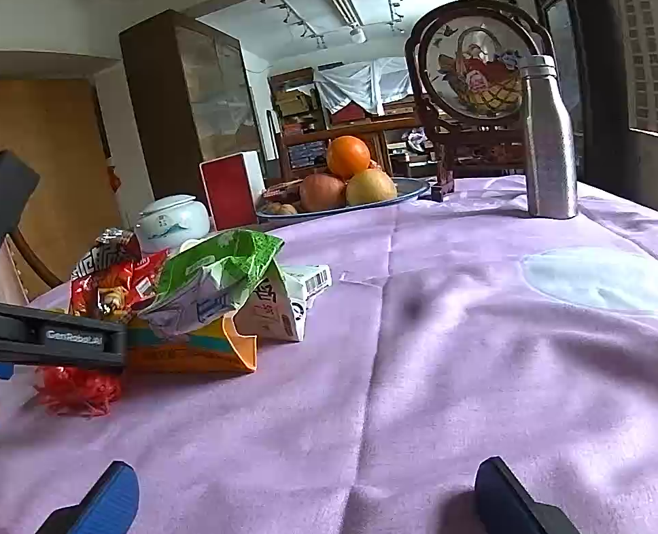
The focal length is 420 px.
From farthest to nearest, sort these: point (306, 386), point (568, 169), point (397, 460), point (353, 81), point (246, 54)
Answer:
point (353, 81), point (246, 54), point (568, 169), point (306, 386), point (397, 460)

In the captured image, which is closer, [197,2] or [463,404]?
[463,404]

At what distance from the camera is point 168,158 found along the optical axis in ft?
8.27

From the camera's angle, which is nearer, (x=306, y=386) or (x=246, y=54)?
(x=306, y=386)

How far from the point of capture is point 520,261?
1.079 ft

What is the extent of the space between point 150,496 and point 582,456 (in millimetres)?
153

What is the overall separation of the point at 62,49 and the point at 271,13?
220.8 cm

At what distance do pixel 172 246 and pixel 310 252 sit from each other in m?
0.32

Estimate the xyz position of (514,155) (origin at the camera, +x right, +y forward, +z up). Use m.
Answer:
(0.312, 0.649, 0.200)

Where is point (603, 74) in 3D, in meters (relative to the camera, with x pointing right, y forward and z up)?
(1.132, 1.340, 0.868)

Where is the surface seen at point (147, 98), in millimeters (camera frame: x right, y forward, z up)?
(-1151, 2415, 1154)

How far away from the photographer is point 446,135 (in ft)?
2.24

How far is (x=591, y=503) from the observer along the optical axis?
0.09 meters

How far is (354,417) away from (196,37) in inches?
120.86

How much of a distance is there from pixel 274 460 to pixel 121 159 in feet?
9.52

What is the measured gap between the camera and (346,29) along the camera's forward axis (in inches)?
170.82

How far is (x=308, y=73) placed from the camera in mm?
5190

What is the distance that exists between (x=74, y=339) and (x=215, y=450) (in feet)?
0.27

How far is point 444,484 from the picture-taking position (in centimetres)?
11.4

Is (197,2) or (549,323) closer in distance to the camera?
(549,323)

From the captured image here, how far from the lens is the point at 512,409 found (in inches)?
6.06

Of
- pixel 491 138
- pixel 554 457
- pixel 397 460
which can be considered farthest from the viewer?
pixel 491 138

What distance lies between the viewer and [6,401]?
0.759ft
